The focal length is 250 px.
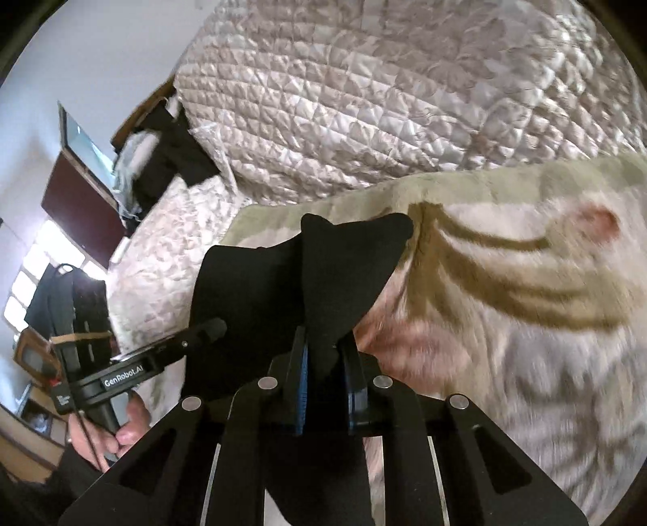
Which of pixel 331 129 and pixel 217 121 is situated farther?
pixel 217 121

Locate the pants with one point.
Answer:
(251, 291)

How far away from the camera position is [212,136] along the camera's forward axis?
42.9 centimetres

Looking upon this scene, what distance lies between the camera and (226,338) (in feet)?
0.576

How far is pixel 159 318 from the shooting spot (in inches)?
15.46

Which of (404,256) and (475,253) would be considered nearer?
(475,253)

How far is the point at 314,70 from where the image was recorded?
0.287 m

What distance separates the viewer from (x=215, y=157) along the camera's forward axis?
45.7 cm

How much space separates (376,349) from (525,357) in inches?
4.79

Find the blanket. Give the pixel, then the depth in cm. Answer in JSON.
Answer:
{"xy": [505, 323], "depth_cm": 14.7}

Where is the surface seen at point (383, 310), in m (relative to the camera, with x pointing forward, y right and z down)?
(0.214, 0.055, 0.035)

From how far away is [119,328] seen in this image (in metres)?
0.362

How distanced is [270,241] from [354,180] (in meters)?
0.174

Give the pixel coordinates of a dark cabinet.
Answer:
(81, 202)

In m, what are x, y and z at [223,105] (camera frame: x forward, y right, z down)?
(0.390, -0.196, -0.331)

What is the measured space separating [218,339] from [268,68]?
0.413m

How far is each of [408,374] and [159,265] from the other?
1.499ft

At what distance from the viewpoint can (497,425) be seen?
10.7 cm

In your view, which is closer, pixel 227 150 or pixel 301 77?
pixel 301 77

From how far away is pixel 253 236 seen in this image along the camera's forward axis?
0.453m
